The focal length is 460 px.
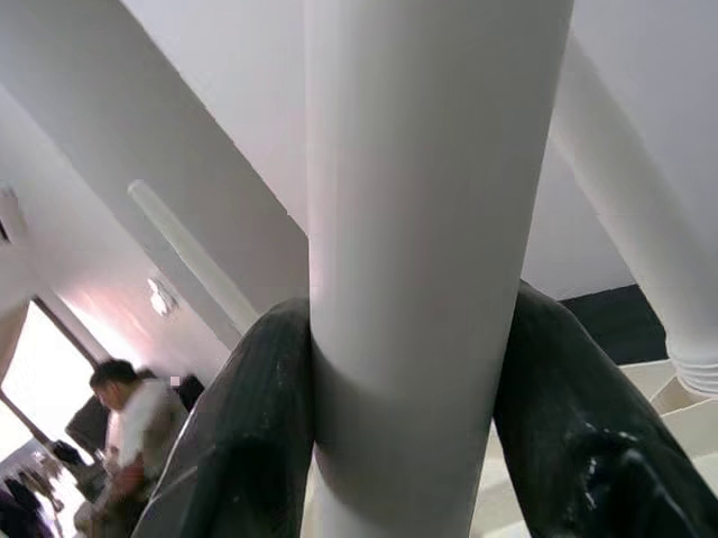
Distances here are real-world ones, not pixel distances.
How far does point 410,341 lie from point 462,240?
0.63 inches

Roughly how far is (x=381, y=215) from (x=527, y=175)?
2.1 cm

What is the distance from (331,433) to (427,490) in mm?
19

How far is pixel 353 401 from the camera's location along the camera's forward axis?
2.75 inches

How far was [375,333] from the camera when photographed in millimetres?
65

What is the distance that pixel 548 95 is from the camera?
0.06 m

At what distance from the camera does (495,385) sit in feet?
0.24

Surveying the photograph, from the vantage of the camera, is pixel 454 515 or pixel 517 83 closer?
pixel 517 83

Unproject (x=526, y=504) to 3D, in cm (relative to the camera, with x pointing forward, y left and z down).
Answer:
(6.6, -2.4, 3.5)

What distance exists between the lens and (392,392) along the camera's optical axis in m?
0.07

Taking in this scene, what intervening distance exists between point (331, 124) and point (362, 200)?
0.01m

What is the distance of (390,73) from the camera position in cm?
5.6

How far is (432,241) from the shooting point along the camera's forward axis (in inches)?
2.38

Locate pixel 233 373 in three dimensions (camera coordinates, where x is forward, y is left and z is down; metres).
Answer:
(0.065, 0.018, 0.016)

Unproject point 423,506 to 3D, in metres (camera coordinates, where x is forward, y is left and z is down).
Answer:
(0.079, -0.011, 0.042)

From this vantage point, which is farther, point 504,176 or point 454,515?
point 454,515

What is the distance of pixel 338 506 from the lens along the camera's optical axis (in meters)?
0.08

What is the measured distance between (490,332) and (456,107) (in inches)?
1.27

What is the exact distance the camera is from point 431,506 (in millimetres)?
79

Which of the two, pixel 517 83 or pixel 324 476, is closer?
pixel 517 83

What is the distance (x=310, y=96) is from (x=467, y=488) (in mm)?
73
